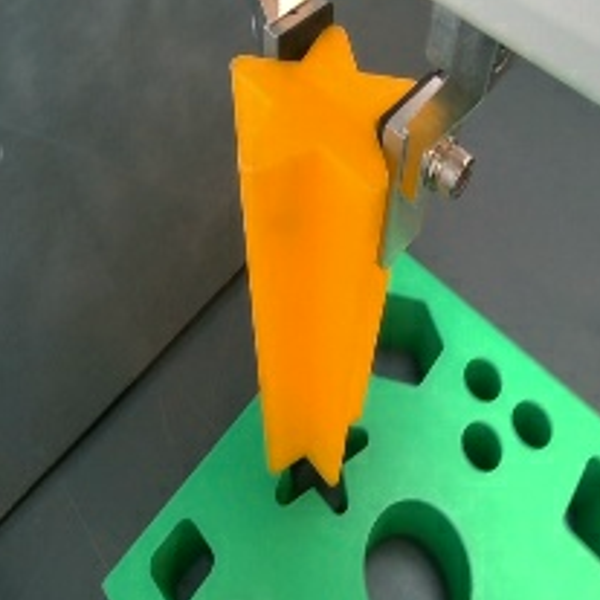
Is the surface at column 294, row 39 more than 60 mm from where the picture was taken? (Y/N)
Y
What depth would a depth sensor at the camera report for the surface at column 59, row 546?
approx. 289 mm
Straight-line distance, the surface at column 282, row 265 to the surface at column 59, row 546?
approx. 246 mm
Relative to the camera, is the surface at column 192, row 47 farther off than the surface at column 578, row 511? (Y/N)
Y
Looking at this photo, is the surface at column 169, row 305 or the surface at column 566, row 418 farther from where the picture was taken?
the surface at column 169, row 305
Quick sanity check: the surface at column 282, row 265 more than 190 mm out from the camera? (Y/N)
N
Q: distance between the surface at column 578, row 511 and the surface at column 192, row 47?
approx. 355 mm
